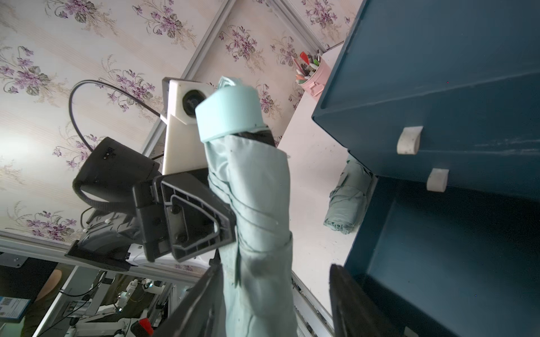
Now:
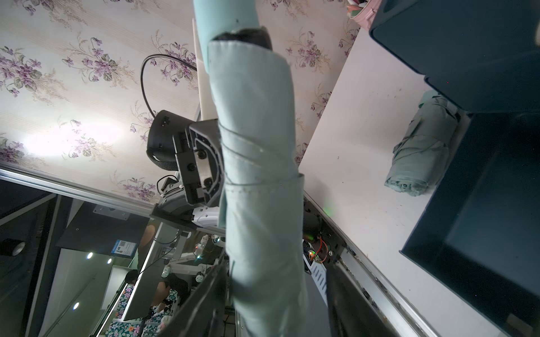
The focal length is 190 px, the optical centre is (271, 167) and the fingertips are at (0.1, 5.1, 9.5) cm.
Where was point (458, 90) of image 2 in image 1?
[369, 161]
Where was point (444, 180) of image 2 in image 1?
[364, 222]
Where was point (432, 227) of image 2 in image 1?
[358, 261]
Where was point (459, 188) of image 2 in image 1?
[374, 229]
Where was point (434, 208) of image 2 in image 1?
[358, 246]
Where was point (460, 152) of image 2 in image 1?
[373, 201]
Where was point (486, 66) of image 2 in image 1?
[382, 152]
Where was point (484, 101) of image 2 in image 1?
[384, 171]
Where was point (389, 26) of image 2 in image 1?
[325, 118]
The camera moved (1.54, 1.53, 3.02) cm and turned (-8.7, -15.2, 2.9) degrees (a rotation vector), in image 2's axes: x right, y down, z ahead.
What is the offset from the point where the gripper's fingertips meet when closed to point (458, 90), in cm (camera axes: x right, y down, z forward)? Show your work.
In image 1: (369, 161)
Lens distortion: small, but non-square pixels can throw off triangulation
Depth: about 17.7 cm
Right of the camera: about 17.6 cm
Down from the camera: about -6.7 cm
From the fingertips = (right, down, depth) - fingertips = (17.6, -6.7, 17.7) - (0.1, 5.1, 9.5) = (17.5, -11.8, 8.2) cm
Is that point where the fingertips would close? no
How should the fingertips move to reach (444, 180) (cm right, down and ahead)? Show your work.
In image 1: (364, 222)
Lens distortion: small, but non-square pixels can throw off triangulation
Depth: about 21.8 cm
Right of the camera: about 20.0 cm
Down from the camera: about 1.3 cm
From the fingertips = (right, down, depth) - fingertips = (20.0, 1.3, 21.8) - (0.1, 5.1, 9.5) = (19.9, -3.8, 12.3) cm
Is that point where the fingertips would close? no
